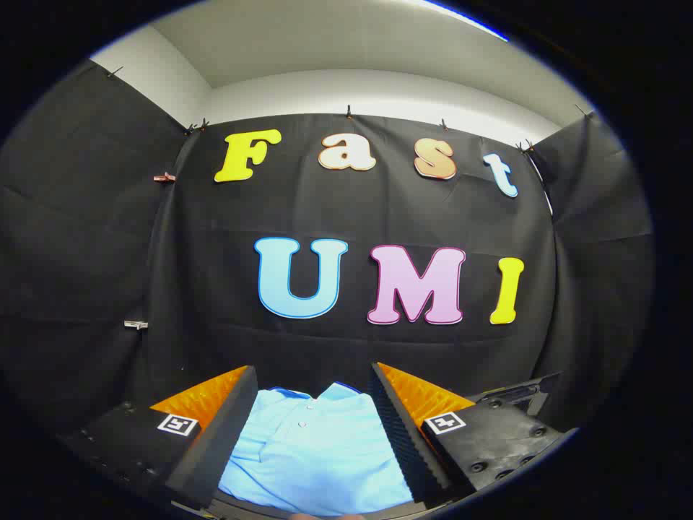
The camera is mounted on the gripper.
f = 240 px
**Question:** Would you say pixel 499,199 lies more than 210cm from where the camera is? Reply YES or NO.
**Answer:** NO

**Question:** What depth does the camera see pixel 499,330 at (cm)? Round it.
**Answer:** 77cm

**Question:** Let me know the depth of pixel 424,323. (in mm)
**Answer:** 780mm

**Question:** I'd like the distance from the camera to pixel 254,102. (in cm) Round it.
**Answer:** 96cm

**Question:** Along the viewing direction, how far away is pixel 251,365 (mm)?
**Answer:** 713mm

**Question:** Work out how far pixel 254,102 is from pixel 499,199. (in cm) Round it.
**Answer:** 137cm

